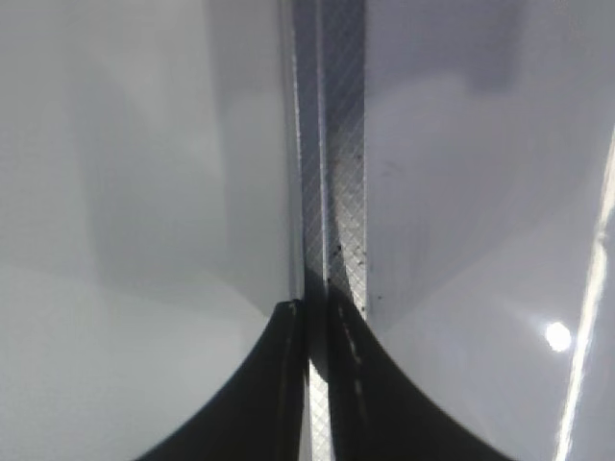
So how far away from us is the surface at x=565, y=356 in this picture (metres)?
0.144 metres from the camera.
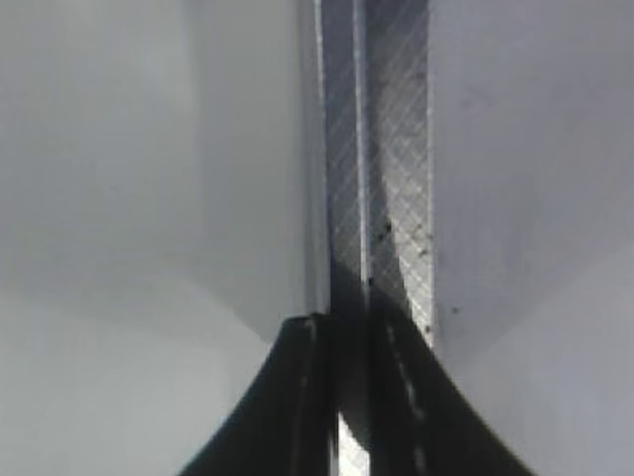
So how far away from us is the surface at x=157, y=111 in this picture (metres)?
0.111 metres from the camera.
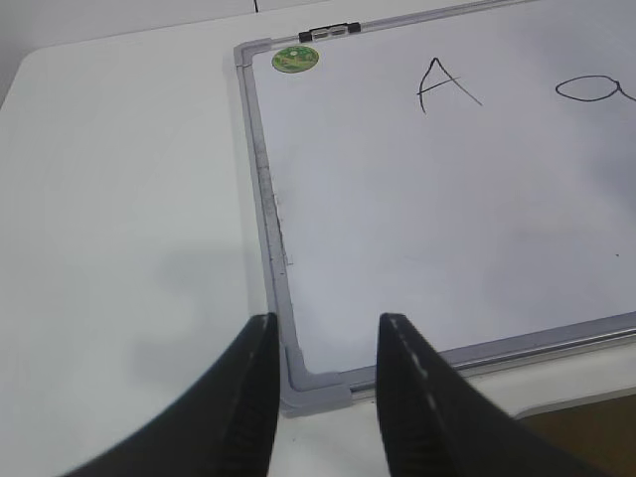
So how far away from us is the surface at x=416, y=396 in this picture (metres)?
0.081 metres from the camera.
